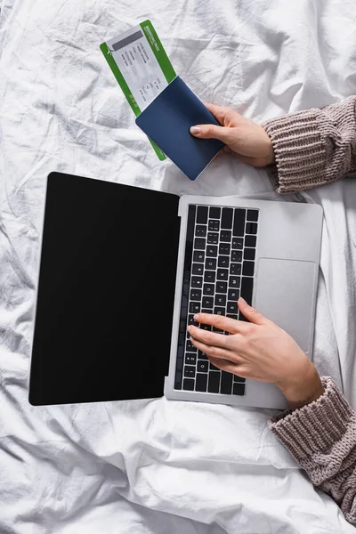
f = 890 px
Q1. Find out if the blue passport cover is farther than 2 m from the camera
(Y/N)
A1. N

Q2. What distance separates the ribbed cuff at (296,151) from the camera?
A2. approximately 1.25 m

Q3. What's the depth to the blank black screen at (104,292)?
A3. approximately 1.19 m

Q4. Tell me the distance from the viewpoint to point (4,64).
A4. approximately 1.34 m

